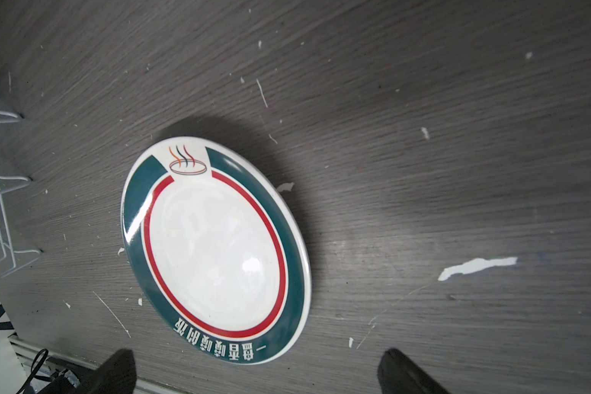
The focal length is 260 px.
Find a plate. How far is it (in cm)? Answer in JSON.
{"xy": [215, 248], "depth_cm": 20.9}
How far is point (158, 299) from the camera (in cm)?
25.2
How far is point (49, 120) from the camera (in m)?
0.27
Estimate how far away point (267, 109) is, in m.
0.16
